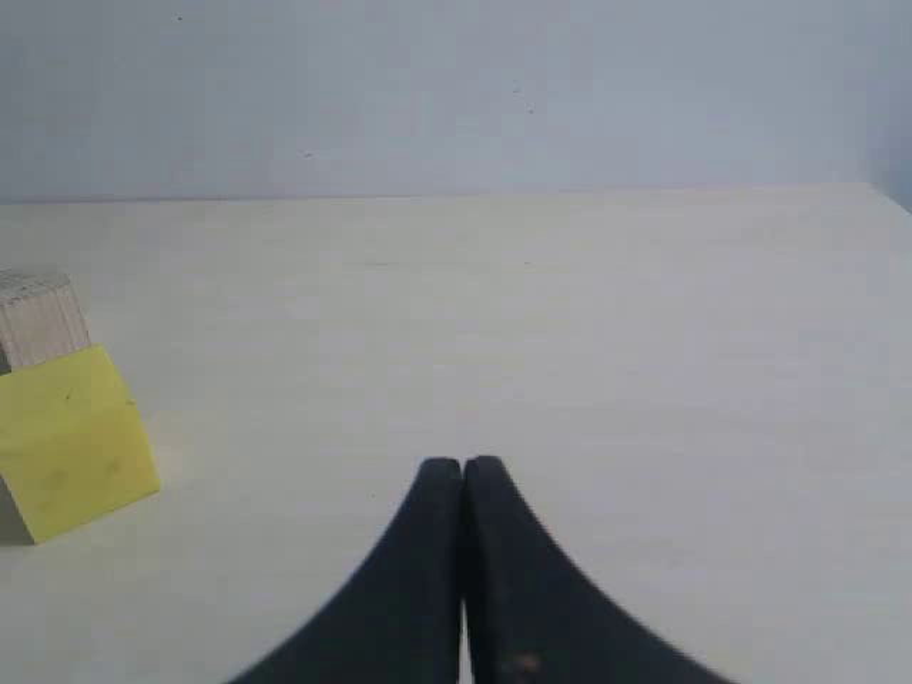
Along the approach vector, what's the offset from the TCP to the yellow cube (inches)? Just the number. 7.4
Estimate the left/right move needed to align the gripper with the yellow cube. [inches] left by 6.9
